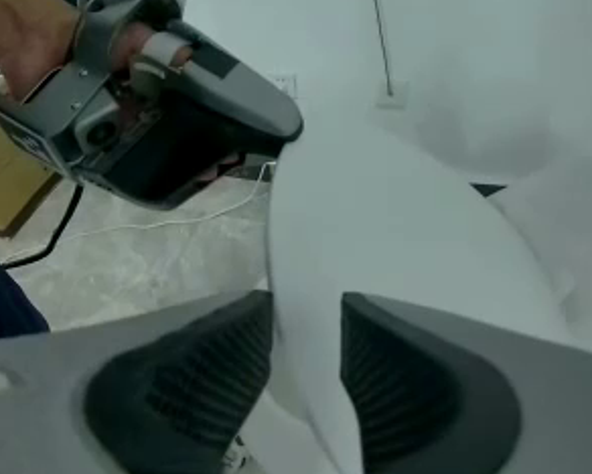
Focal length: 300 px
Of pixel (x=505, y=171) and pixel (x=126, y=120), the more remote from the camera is pixel (x=505, y=171).
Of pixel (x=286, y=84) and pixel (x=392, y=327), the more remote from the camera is pixel (x=286, y=84).
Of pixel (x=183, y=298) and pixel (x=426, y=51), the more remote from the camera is pixel (x=183, y=298).
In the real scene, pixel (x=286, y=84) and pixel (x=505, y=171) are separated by 33 inches, point to point.
